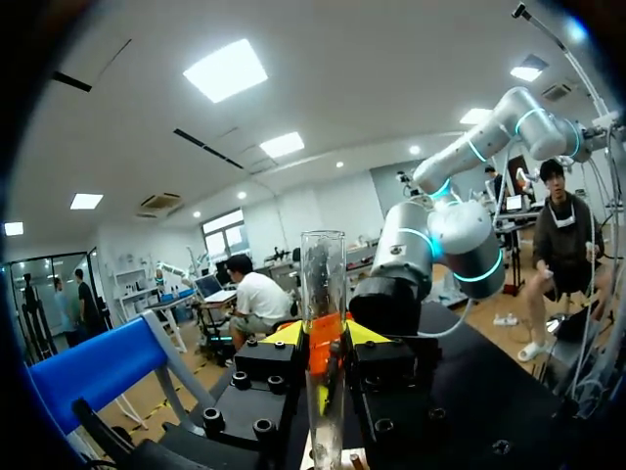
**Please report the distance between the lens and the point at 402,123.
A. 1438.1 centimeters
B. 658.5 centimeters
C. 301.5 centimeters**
C

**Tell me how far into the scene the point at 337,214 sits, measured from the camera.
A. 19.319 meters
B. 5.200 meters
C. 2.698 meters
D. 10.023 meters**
B

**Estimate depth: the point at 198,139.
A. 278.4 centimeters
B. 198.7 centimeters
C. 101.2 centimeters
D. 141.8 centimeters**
B

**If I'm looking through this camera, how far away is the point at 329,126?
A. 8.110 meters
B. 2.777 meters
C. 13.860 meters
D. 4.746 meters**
B

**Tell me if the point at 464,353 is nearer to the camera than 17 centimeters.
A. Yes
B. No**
B

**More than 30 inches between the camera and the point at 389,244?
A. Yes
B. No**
B

